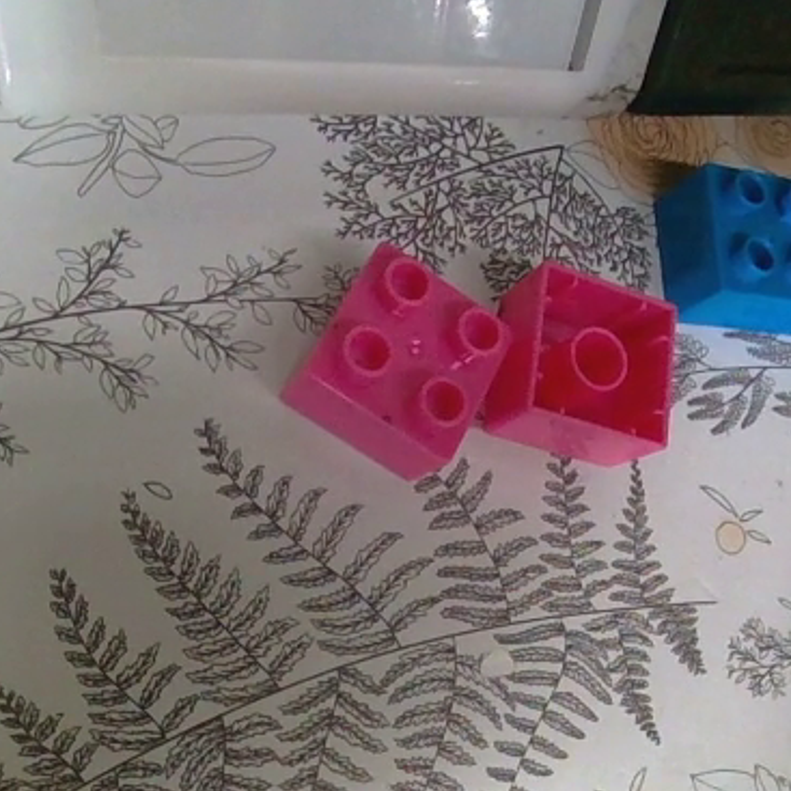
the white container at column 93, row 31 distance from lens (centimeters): 12.6
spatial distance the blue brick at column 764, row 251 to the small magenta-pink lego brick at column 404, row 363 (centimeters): 9.3
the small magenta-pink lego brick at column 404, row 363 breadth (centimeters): 3.0
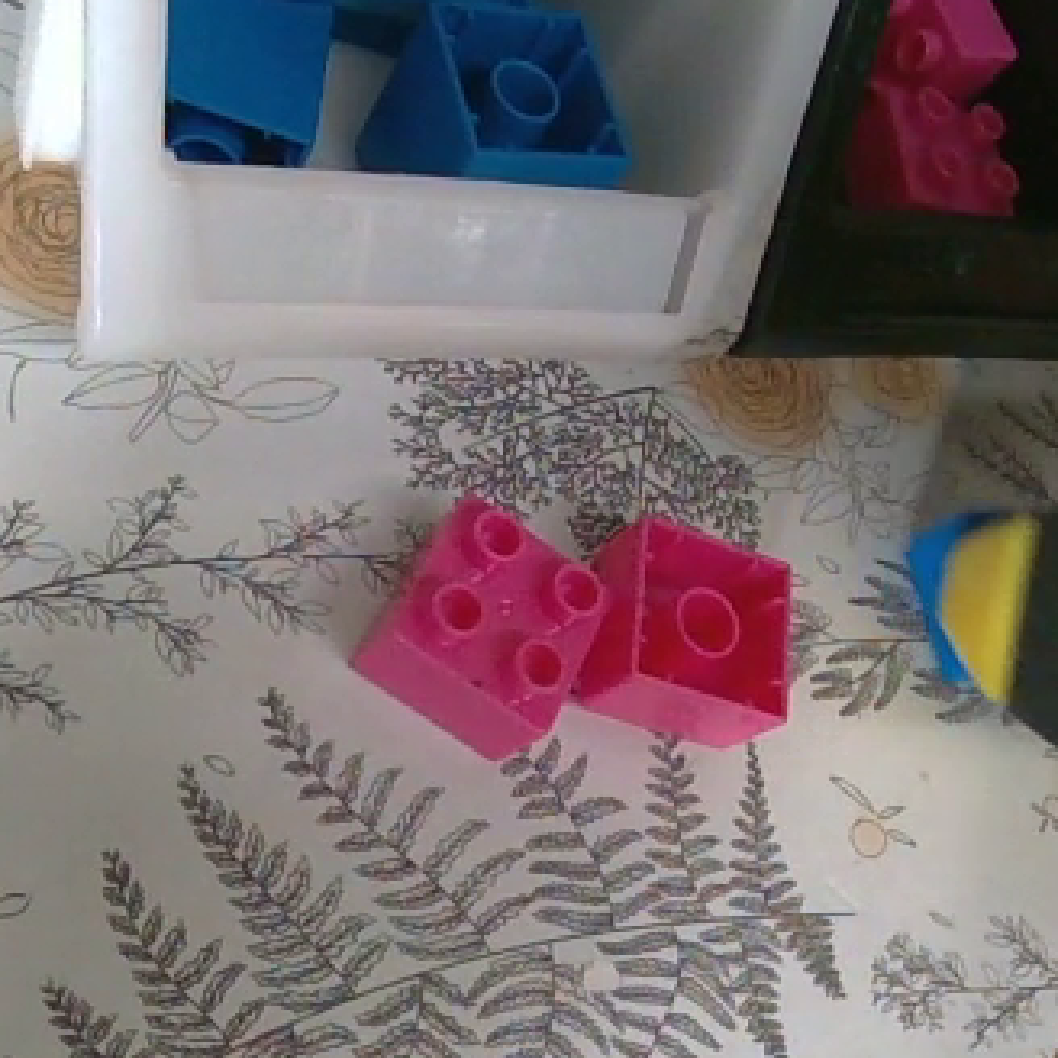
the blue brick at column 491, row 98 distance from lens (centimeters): 21.3
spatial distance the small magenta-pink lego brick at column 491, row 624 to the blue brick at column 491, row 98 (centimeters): 9.0
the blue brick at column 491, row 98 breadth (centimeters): 3.9
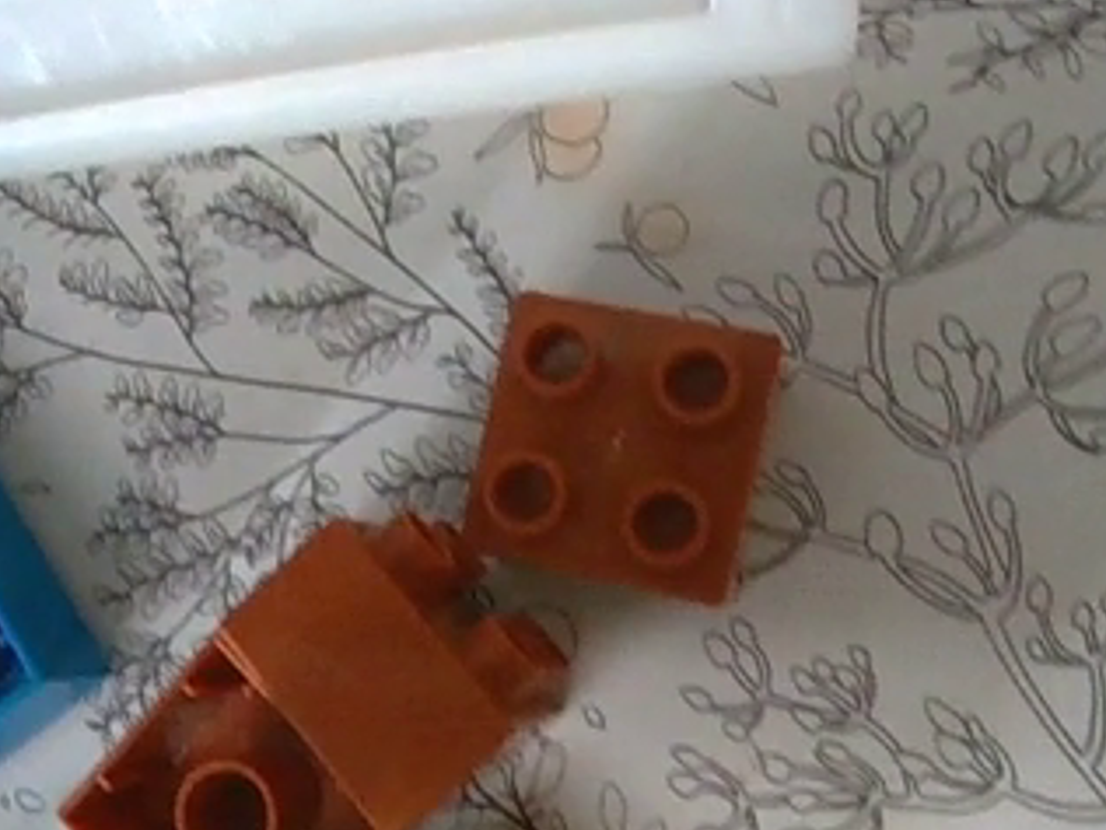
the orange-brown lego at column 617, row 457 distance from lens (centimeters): 15.6
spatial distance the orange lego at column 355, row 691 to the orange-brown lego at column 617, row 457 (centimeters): 4.0
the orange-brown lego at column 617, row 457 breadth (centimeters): 3.1
